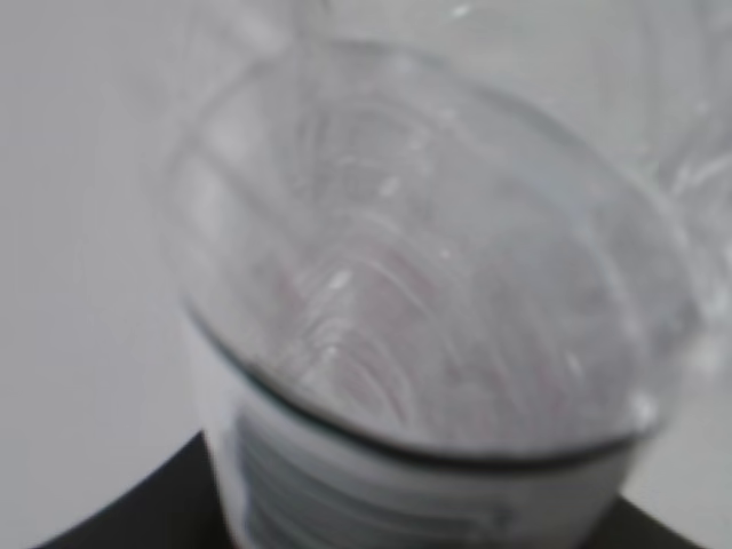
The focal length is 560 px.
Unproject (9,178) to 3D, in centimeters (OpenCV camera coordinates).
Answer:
(-18.9, -4.2, 29.8)

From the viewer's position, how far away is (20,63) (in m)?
0.316

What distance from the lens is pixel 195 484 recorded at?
0.255 feet

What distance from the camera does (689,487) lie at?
0.278 metres

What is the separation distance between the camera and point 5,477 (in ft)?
0.898

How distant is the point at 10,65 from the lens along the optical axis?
0.315m

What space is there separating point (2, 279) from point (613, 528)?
0.307 m

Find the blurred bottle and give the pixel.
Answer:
(435, 276)

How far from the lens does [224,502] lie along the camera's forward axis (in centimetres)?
7.4

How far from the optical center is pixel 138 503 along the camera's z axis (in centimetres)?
7.3

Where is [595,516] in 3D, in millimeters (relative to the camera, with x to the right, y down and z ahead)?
(29, 33, 72)

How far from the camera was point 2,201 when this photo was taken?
0.967 feet
